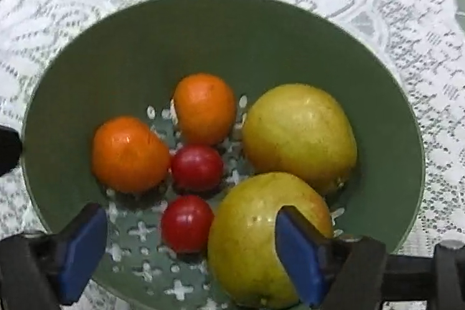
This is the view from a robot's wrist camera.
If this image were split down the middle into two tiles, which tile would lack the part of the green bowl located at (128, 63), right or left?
Right.
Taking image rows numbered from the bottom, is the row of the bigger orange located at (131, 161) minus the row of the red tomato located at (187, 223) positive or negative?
Positive.
